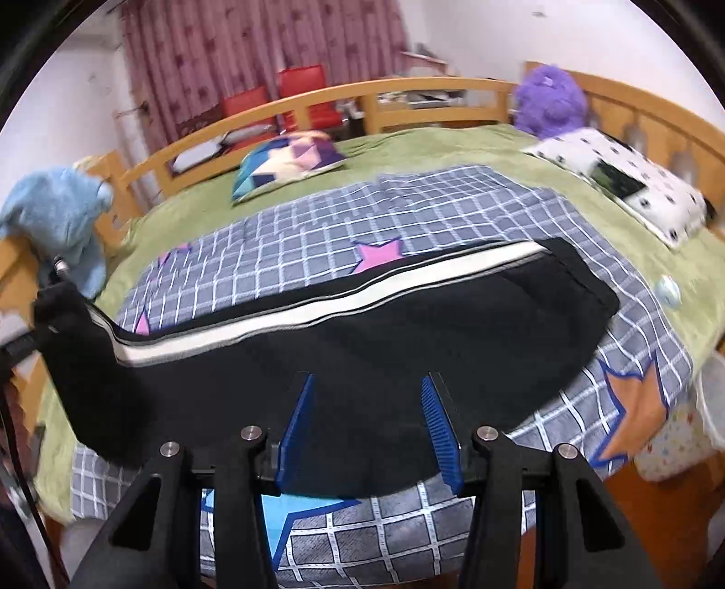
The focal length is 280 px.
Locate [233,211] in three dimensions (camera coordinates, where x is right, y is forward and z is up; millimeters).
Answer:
(-370, 728, 243)

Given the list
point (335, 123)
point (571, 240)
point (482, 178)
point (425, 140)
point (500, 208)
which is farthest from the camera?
point (335, 123)

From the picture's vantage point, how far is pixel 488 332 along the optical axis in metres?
0.28

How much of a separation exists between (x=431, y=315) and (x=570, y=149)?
0.89 meters

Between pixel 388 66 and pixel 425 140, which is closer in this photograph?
pixel 425 140

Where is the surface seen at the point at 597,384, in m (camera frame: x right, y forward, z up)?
(0.258, 0.217, -0.094)

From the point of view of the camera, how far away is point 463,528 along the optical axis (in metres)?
0.16

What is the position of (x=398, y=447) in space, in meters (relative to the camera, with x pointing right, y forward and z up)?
(0.031, 0.221, -0.135)

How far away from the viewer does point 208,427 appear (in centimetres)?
25.9

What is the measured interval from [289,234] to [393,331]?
31.1 centimetres

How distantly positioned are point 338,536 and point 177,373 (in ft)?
0.97

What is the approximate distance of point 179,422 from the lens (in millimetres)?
265

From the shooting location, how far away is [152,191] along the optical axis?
1.77m

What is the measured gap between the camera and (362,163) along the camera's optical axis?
80.5 cm

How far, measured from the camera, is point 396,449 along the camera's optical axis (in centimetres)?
22.0

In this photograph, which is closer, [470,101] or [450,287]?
[450,287]

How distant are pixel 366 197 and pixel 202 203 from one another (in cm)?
62.8

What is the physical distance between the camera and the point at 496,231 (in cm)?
44.8

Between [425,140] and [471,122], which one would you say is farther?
[471,122]

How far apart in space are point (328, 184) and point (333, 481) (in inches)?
27.29

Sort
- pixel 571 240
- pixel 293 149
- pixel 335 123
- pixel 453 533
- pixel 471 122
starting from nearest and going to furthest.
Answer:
1. pixel 453 533
2. pixel 571 240
3. pixel 293 149
4. pixel 471 122
5. pixel 335 123

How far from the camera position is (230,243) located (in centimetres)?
56.4

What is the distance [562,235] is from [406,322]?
1.149ft
